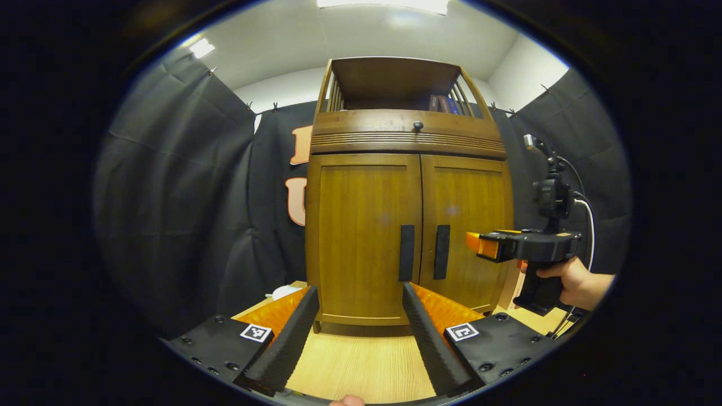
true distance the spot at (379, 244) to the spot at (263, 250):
36.7 inches
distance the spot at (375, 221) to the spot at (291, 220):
31.2 inches
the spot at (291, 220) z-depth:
41.5 inches
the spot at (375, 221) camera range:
16.1 inches
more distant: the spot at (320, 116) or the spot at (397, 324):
the spot at (320, 116)
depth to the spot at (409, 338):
15.9 inches
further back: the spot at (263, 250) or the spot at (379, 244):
the spot at (263, 250)
